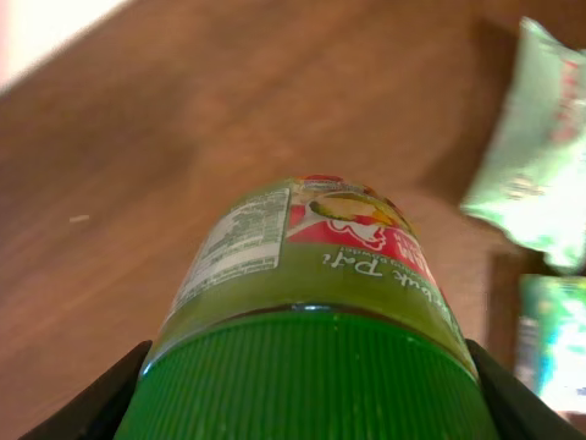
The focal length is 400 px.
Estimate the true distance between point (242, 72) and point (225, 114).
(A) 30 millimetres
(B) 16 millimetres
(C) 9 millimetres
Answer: (A) 30 millimetres
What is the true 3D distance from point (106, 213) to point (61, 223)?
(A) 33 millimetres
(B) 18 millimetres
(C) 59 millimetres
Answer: (A) 33 millimetres
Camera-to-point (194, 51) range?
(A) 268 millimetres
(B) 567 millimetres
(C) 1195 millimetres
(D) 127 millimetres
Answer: (A) 268 millimetres
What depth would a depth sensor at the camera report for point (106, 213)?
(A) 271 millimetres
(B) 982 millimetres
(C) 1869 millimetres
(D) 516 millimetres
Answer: (A) 271 millimetres
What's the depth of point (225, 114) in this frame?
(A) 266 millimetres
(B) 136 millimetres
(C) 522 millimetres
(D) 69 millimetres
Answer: (A) 266 millimetres
